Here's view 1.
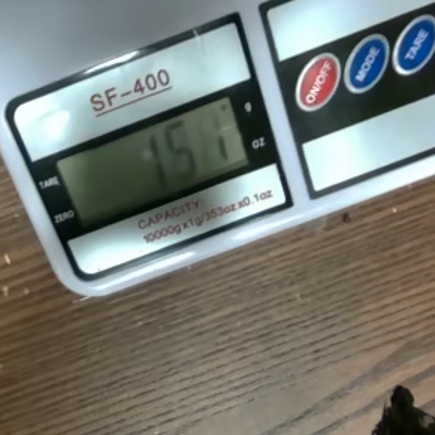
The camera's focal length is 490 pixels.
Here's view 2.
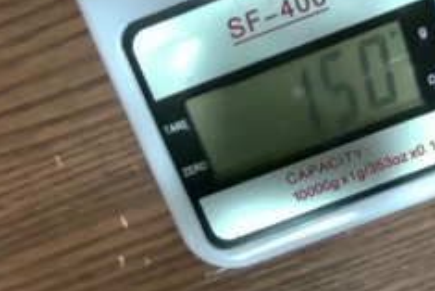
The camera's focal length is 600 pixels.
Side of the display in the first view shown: left.
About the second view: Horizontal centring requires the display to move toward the left.
